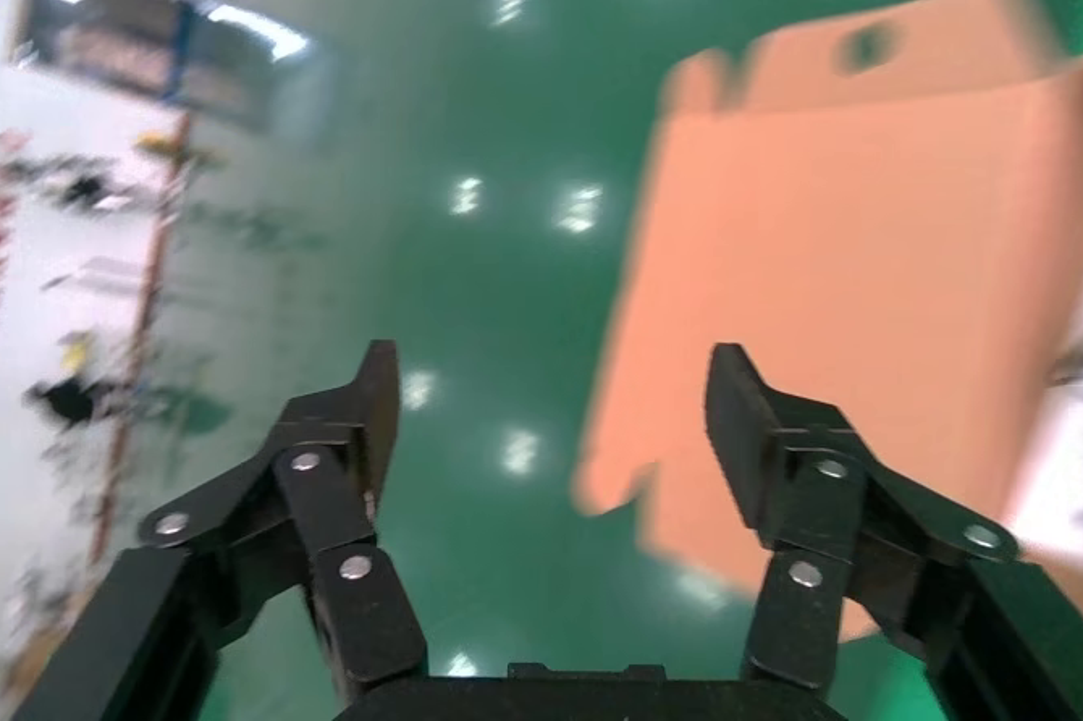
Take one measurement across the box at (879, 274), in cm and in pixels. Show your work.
Physical size ≈ 25.3 cm
Endpoints: (652, 169), (1057, 356)
Size in pixels = √((1057 - 652)² + (356 - 169)²) = 446 px
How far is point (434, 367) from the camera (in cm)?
69.3
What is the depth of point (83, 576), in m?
4.446
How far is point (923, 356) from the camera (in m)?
0.323
